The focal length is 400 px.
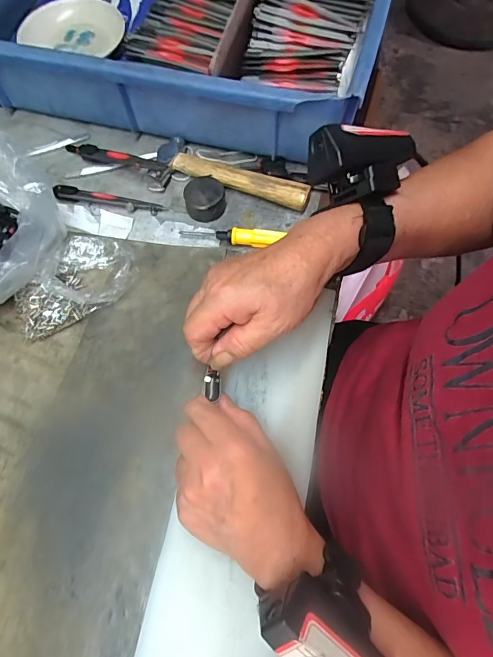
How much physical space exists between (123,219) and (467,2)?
1.865 m

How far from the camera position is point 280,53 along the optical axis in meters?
0.469

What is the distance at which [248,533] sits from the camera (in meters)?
0.235

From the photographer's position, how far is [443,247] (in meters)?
0.320

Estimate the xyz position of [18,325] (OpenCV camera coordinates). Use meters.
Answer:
(-0.202, 0.000, 0.352)

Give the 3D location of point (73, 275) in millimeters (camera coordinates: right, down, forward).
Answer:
(-159, -45, 369)

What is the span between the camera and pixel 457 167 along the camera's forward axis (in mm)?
305

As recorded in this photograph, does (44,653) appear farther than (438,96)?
No

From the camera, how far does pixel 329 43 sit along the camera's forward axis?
0.467m

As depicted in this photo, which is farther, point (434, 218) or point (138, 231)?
point (138, 231)

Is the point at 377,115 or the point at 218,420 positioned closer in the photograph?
the point at 218,420

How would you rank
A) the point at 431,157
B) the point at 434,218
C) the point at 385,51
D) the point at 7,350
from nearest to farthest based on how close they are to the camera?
the point at 434,218 < the point at 7,350 < the point at 431,157 < the point at 385,51

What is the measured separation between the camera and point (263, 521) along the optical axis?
23.4 cm

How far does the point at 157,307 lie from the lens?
36.3cm

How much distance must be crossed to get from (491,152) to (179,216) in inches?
10.26

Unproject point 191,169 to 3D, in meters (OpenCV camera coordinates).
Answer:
(-0.056, -0.152, 0.413)

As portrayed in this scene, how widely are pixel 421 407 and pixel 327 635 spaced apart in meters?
0.133

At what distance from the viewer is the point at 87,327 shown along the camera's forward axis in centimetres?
35.5

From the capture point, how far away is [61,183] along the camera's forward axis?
42.4cm

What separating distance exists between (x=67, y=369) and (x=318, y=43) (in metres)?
0.429

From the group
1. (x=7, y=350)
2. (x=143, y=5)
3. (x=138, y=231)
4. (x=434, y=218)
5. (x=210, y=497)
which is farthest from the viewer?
(x=143, y=5)

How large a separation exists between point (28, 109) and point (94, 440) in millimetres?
380

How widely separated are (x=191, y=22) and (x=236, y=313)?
40.8cm
